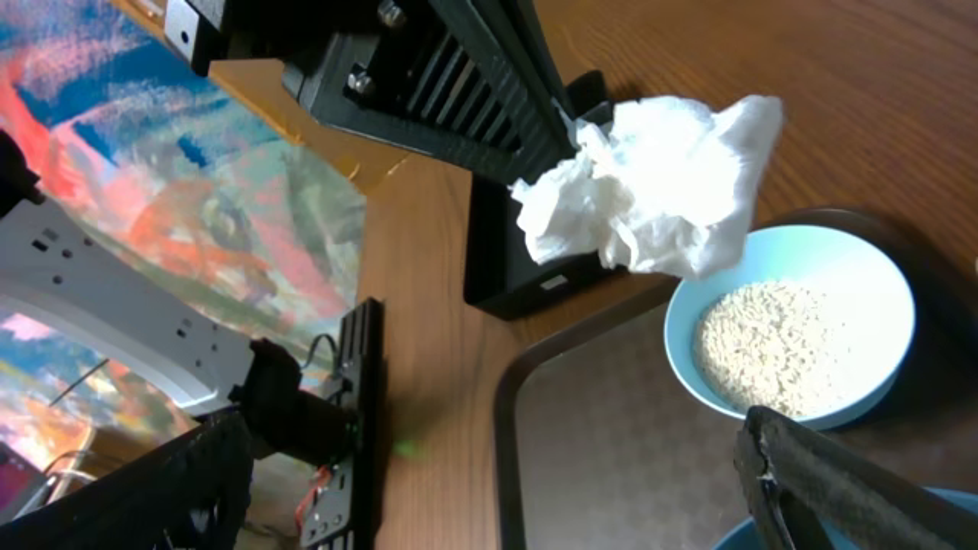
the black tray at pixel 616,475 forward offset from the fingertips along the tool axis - 17 centimetres
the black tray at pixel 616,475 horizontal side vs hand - right
